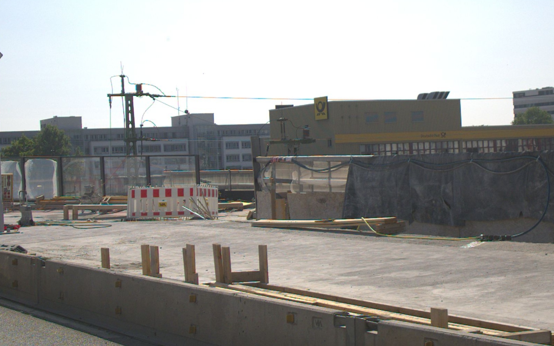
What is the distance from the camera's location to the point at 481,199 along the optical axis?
21040mm

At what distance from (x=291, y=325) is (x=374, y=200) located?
623 inches

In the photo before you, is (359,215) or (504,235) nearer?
(504,235)

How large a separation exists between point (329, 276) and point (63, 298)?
4.66 metres

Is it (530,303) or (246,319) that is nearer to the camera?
(246,319)

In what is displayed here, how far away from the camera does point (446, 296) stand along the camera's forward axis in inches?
527

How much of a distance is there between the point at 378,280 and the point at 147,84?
4684 centimetres

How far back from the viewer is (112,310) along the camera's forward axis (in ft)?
35.9

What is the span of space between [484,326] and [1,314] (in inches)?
202

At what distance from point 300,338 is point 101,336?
3135 millimetres

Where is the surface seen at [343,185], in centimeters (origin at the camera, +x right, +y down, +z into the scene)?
(139, 25, 2494)

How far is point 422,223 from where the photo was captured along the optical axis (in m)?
22.6

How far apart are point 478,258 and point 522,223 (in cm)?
362

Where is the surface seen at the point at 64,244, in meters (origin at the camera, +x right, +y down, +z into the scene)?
(-4.22, 1.42, 23.60)

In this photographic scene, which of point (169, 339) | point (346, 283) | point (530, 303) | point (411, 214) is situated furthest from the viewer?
point (411, 214)

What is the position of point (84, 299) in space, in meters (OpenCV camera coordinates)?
(-1.87, 1.23, 11.56)

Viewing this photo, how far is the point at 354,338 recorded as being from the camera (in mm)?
7461

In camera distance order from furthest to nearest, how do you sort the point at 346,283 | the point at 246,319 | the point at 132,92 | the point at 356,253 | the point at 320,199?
1. the point at 132,92
2. the point at 320,199
3. the point at 356,253
4. the point at 346,283
5. the point at 246,319

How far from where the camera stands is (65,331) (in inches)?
436

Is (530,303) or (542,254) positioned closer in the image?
(530,303)

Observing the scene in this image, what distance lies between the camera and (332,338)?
765 centimetres

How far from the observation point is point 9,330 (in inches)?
437

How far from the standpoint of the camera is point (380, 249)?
18767 millimetres
